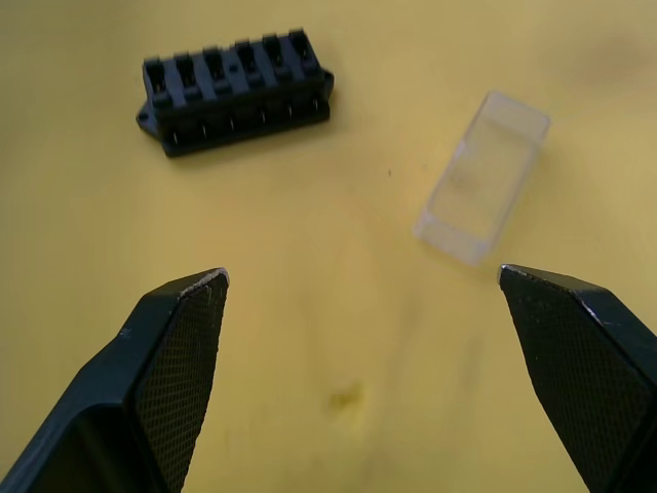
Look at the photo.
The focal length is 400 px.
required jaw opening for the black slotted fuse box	4.8 cm.
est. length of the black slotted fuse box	10.5 cm.
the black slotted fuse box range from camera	19.3 cm.
